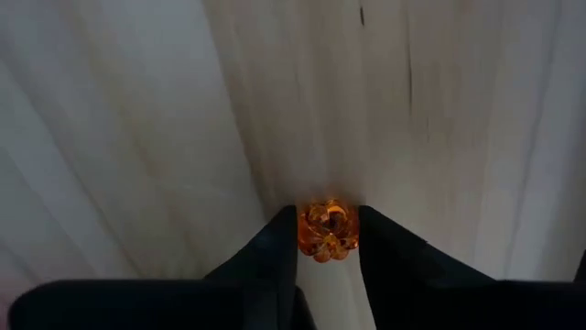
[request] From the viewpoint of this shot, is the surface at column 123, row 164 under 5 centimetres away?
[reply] no
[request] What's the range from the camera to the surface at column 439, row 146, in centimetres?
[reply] about 9.7 centimetres
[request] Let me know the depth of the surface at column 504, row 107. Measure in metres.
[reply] about 0.092 metres
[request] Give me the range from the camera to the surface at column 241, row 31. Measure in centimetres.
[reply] about 7.7 centimetres
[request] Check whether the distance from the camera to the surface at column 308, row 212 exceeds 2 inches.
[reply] yes
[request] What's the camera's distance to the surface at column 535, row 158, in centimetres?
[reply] about 10.1 centimetres
